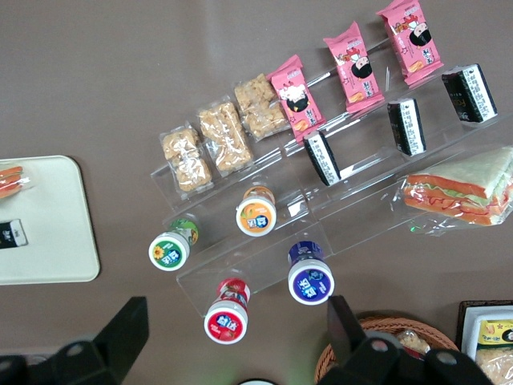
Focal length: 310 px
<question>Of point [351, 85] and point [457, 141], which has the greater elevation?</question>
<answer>Point [351, 85] is higher.</answer>
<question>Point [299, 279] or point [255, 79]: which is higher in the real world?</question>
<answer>It's point [299, 279].</answer>
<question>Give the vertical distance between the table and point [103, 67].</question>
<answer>It's 0.000m up.</answer>
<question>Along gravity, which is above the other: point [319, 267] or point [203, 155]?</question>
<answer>It's point [319, 267].</answer>
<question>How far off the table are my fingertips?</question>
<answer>The tips are 0.430m up.</answer>
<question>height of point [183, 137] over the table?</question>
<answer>Its height is 0.045m.</answer>
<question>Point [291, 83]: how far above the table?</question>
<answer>Its height is 0.066m.</answer>
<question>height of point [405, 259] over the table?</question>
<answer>It's 0.000m up.</answer>
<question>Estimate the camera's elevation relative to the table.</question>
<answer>It's 0.568m up.</answer>
